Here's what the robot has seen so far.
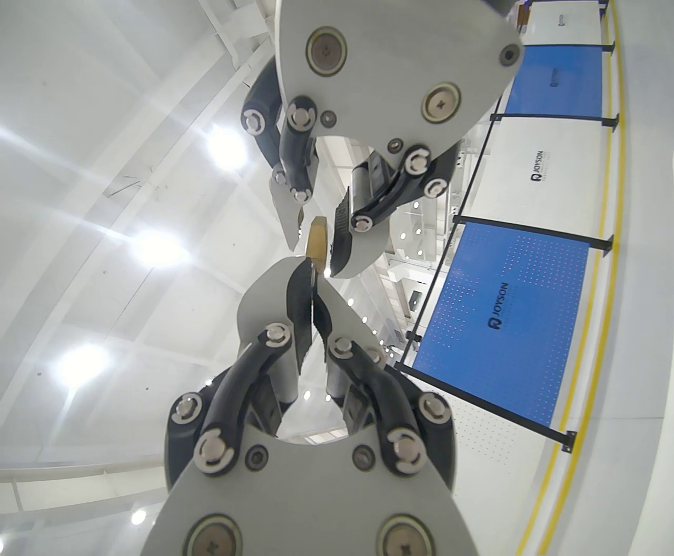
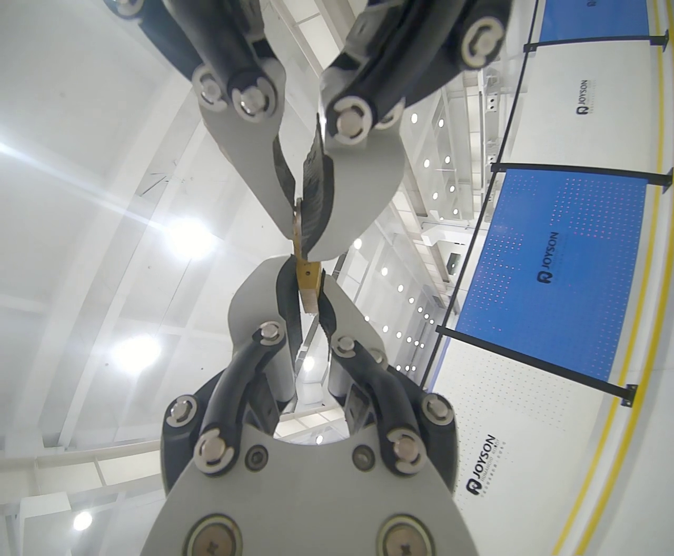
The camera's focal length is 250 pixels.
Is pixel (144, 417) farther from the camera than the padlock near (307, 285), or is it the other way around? Pixel (144, 417).
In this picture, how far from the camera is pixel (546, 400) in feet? 4.1 feet.
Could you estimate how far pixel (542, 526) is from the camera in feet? 3.4 feet.
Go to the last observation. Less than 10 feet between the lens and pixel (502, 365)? Yes.
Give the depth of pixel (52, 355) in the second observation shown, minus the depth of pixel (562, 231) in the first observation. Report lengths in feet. 1.0 feet.
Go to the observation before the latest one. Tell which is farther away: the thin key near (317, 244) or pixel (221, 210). Pixel (221, 210).
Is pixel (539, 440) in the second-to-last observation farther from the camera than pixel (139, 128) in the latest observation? No.
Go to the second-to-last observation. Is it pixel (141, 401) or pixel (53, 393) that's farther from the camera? Pixel (141, 401).
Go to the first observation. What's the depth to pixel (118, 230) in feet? 7.7 feet.
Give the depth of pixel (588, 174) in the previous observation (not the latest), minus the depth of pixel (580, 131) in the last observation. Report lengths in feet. 1.2 feet.
